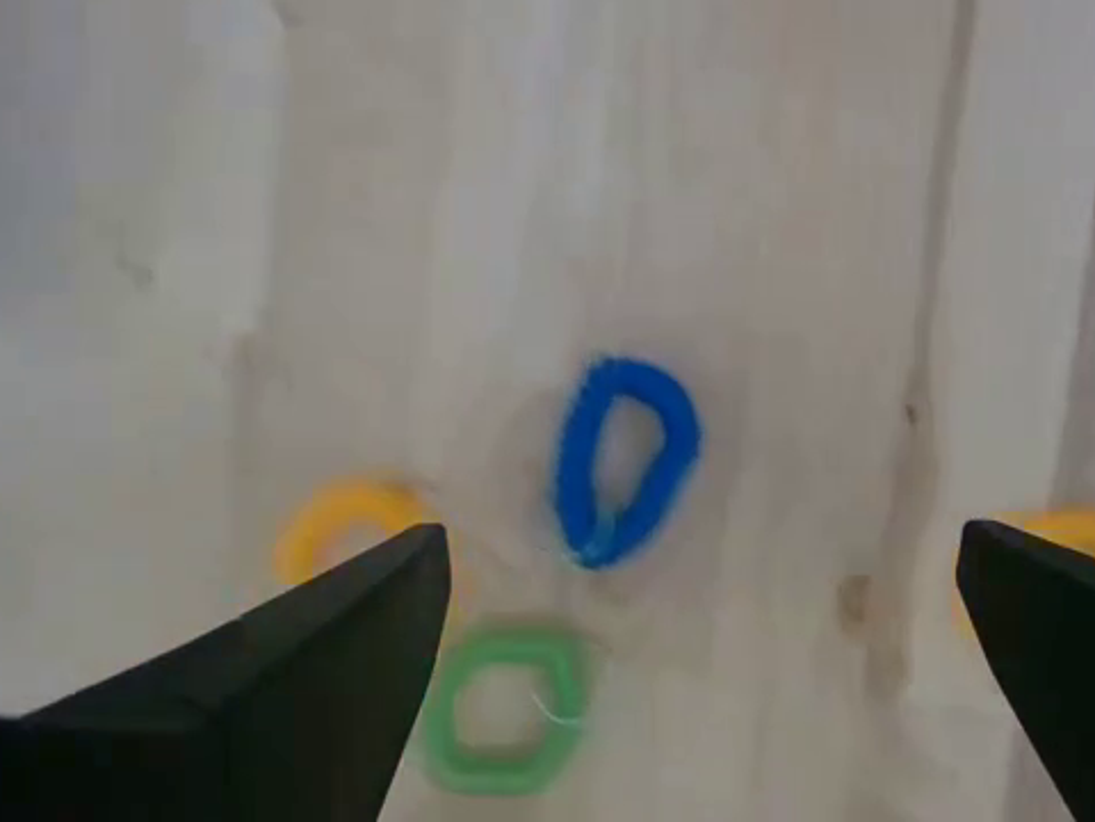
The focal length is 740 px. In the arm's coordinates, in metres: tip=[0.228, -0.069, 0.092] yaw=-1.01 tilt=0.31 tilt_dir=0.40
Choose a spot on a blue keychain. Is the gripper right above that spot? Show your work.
Blue keychain: pixel (623, 457)
Spot straight below the gripper: (648, 472)
Offset right in the image ≈ -0.006 m
Offset up in the image ≈ 0.004 m
Image right, in the arm's axes = (cos(yaw), sin(yaw)) = (cos(-1.01), sin(-1.01)) = (0.532, -0.847)
Image up, in the arm's axes = (-sin(yaw), cos(yaw)) = (0.847, 0.532)
Move = offset right × image right + offset up × image up = -0.006 × (0.532, -0.847) + 0.004 × (0.847, 0.532) = (0.000, 0.007) m
New position = tip + move = (0.228, -0.069) + (0.000, 0.007) = (0.228, -0.062) m
Distance to move = √(0.000² + 0.007²) = 0.007 m
Lined up (within 0.02 m)? 0.007 < 0.02, so yes
